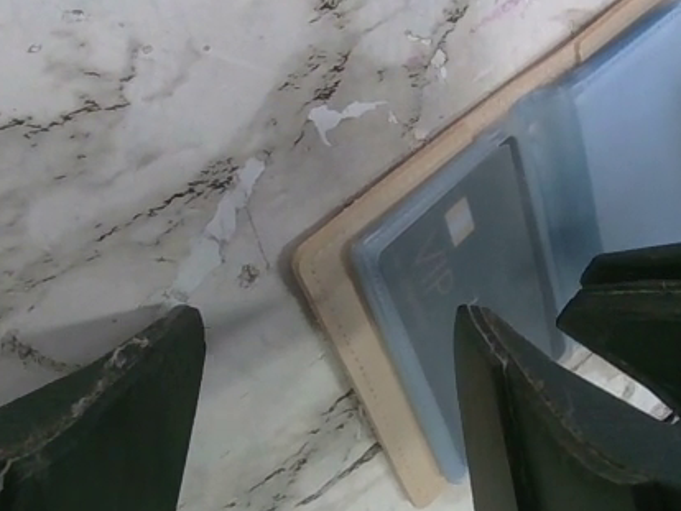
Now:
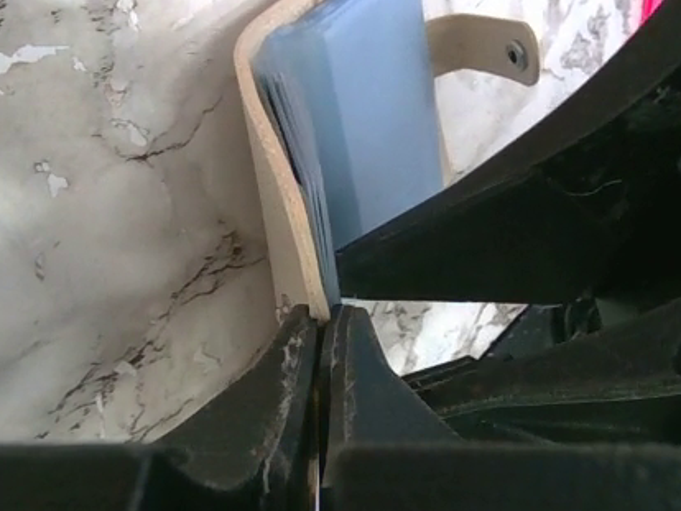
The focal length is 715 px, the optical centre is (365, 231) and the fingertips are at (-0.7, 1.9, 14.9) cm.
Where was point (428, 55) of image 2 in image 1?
out of view
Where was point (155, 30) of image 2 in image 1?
[459, 83]
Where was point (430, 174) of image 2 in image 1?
out of view
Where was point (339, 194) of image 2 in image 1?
[579, 228]
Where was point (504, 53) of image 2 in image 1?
out of view
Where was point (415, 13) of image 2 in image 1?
out of view
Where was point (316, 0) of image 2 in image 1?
[578, 61]
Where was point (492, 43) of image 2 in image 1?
out of view
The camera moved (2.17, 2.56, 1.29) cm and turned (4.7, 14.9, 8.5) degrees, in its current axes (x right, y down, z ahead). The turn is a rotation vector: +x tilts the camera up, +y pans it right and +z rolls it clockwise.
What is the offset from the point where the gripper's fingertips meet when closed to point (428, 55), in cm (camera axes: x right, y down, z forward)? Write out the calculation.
Match in image 1: out of view, so can't triangulate
Depth by eye ≈ 23.0 cm
Right of the camera = (x − centre x) × depth ÷ focal length = (428 − 365) × 23.0 ÷ 715 = 2.0 cm
Down from the camera = (y − centre y) × depth ÷ focal length = (55 − 231) × 23.0 ÷ 715 = -5.7 cm
From the fingertips = (right, down, depth) − fingertips = (2.0, -5.7, 23.0) − (-0.7, 1.9, 14.9) = (2.7, -7.6, 8.1) cm
Between the fingers? no
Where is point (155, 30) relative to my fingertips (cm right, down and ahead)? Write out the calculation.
Match in image 1: (459, 83)
Lens distortion: small
Without the rotation = (459, 83) rotated by (-4.7, -14.9, -8.5) degrees = (254, 145)
Shift in y = 145 − 30 = 115 px
Pixels from centre = 145 − 231 = -86 px
Depth = (focal length × move down − pixels from centre × move ahead) ÷ shift = (715 × 2.56 − (-86) × 1.29) ÷ 115 = (1830.4 − (-110.94)) ÷ 115 = 1941.34 ÷ 115 = 16.9 cm
Right of the camera = (x − centre x) × depth ÷ focal length = (155 − 365) × 16.9 ÷ 715 = -5.0 cm
Down from the camera = (y − centre y) × depth ÷ focal length = (30 − 231) × 16.9 ÷ 715 = -4.8 cm
From the fingertips = (right, down, depth) − fingertips = (-5.0, -4.8, 16.9) − (-0.7, 1.9, 14.9) = (-4.3, -6.7, 2.0) cm
Between the fingers? no
